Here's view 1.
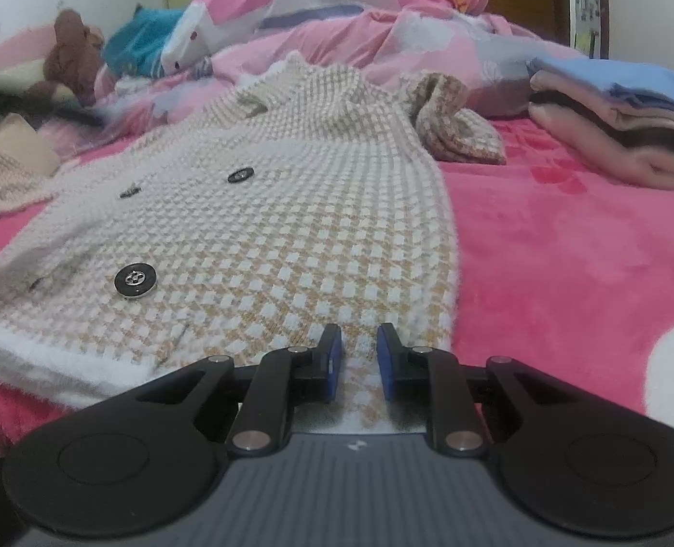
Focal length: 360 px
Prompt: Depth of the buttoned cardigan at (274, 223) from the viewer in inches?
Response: The buttoned cardigan at (274, 223) sits 8.7 inches from the camera.

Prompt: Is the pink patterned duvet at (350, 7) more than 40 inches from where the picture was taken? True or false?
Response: false

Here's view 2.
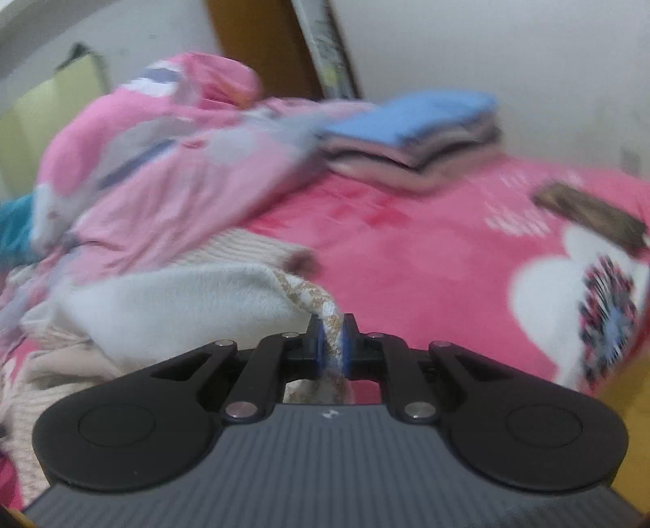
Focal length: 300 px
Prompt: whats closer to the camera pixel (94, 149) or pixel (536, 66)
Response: Comparing pixel (94, 149) with pixel (536, 66), the nearer to the camera is pixel (94, 149).

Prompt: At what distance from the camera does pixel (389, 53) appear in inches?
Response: The camera is separated from pixel (389, 53) by 55.7 inches.

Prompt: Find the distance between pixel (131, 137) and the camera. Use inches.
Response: Pixel (131, 137) lies at roughly 22.7 inches from the camera.

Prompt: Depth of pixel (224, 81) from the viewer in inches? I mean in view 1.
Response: Measured from the camera, pixel (224, 81) is 24.6 inches away.

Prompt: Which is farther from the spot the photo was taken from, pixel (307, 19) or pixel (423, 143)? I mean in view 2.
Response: Between pixel (423, 143) and pixel (307, 19), the one that lies farther from the camera is pixel (307, 19).

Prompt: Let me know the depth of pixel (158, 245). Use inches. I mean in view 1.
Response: The depth at pixel (158, 245) is 8.6 inches.

